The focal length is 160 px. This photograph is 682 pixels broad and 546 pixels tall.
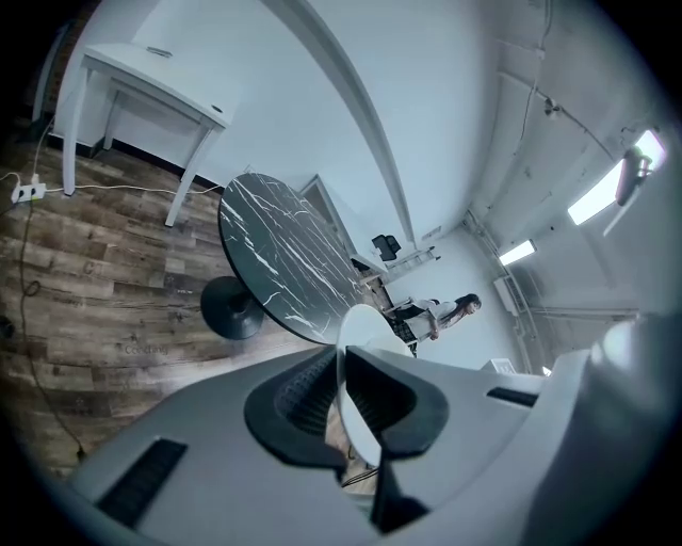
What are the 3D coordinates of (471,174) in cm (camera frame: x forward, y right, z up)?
(211.0, 227.8, 171.1)

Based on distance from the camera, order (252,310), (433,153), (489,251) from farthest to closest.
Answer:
(489,251)
(433,153)
(252,310)

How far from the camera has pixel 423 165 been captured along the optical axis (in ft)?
5.600

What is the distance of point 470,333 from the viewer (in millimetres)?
3502

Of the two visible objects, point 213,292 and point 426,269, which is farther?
point 426,269

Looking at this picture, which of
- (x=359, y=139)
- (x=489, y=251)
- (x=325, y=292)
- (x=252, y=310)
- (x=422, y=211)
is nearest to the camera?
(x=325, y=292)

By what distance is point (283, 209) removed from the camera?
62.6 centimetres

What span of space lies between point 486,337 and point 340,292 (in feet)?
16.288

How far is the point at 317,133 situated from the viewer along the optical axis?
3.646ft

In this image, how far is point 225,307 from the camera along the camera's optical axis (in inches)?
33.90

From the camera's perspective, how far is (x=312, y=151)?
1253 mm

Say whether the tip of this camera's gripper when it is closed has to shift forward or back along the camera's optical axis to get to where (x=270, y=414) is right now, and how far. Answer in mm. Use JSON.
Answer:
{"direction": "back", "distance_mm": 66}

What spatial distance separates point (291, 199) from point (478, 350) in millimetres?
5315

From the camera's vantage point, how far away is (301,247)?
1.944 ft

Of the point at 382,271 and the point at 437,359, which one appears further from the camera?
the point at 437,359

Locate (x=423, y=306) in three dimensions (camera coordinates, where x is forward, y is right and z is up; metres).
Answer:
(2.770, 1.524, -0.649)

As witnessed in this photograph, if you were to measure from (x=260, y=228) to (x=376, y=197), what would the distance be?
2.078 meters

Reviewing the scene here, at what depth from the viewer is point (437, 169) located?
1.822 m

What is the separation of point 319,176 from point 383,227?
1.804 meters

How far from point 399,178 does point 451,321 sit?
6.210ft

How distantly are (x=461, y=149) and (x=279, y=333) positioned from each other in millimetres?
3044

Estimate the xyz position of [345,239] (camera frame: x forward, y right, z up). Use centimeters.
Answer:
(120.7, 3.3, 24.6)

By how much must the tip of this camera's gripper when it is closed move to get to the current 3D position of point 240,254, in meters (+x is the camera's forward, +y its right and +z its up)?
(0.231, -0.245, 0.094)

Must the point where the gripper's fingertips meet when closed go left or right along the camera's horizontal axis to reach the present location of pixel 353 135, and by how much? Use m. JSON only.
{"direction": "right", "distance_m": 0.101}

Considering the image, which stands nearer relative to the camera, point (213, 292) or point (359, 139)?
point (213, 292)

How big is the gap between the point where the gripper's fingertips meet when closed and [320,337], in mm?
360

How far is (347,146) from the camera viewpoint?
4.328 ft
